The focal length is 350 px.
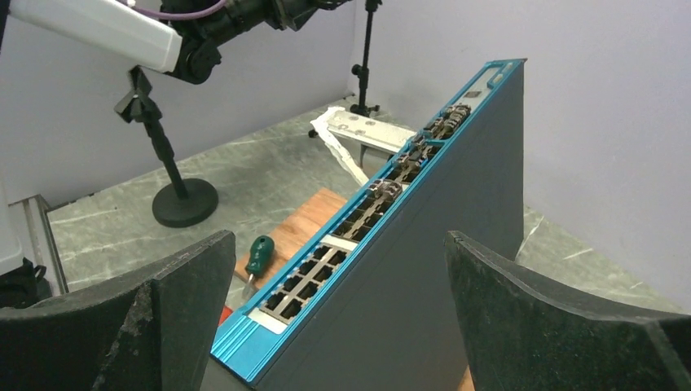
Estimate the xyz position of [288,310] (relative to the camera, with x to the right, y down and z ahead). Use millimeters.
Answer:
(-36, 66, 198)

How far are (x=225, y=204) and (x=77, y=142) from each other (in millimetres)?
276

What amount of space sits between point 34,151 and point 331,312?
65.5 centimetres

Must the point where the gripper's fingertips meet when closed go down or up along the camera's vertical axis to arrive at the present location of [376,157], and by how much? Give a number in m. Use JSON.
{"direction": "up", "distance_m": 0.055}

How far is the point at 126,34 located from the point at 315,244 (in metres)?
0.343

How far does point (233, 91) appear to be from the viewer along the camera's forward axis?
0.750 metres

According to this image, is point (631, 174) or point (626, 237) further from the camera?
point (626, 237)

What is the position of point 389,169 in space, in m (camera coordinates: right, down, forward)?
(0.031, -0.021, 0.294)

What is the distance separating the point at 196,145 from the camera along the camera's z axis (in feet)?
2.505

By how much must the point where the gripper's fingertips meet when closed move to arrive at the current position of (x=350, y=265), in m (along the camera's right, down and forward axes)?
(0.005, 0.024, 0.059)

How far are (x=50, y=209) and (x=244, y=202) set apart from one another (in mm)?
342

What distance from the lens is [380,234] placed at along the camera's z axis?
0.229 metres

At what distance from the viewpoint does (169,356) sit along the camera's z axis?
0.098 metres

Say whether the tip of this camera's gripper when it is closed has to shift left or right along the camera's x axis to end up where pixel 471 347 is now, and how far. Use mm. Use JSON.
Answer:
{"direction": "right", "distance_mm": 45}

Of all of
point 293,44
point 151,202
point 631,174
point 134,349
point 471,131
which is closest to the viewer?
point 134,349

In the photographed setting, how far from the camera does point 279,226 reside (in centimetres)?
58.8

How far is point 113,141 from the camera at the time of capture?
65.1 cm

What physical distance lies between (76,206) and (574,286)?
84.7 centimetres

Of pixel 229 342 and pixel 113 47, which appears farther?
pixel 113 47

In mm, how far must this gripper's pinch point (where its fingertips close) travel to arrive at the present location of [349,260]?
64

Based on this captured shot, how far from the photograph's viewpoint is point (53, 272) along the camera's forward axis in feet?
1.702

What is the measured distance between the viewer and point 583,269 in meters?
0.573

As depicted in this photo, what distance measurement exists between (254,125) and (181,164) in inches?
7.85

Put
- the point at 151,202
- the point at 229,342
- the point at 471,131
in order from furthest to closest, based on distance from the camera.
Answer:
the point at 151,202 > the point at 471,131 > the point at 229,342

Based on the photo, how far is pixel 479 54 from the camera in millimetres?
630

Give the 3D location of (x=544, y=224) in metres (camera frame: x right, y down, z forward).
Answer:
(0.349, 0.055, 0.637)
